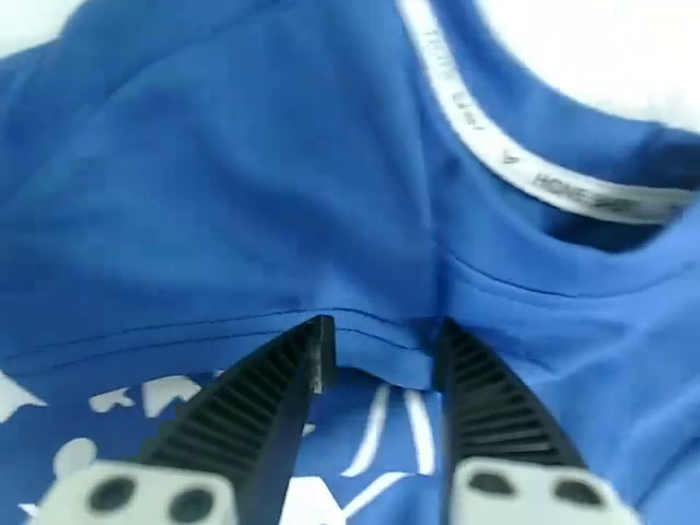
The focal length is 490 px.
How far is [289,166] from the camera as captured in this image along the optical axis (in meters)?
0.127

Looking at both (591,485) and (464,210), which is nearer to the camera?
(591,485)

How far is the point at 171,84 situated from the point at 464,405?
0.328 feet

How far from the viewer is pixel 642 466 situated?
0.472 ft

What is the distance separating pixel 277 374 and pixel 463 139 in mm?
75

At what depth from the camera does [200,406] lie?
9.6cm

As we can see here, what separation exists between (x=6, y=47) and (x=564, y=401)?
17.4cm

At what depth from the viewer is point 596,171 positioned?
0.430ft

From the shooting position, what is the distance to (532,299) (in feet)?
0.423

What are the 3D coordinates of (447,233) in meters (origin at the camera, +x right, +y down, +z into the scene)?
(0.023, -0.008, 0.128)

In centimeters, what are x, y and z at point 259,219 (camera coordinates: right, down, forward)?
(-2.7, -1.2, 13.2)

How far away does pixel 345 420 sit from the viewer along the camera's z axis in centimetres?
13.9

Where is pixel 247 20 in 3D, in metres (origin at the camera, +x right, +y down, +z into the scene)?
(-0.027, -0.058, 0.118)

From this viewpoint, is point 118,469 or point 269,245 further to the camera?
point 269,245

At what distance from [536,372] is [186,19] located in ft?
0.418

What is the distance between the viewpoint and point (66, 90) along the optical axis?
0.393 feet

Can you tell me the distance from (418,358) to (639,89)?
89 millimetres

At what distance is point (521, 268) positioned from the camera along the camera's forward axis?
127 millimetres

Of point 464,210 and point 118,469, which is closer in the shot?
point 118,469

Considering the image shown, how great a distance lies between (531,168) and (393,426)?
0.079 metres

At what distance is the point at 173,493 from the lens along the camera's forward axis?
0.232 ft
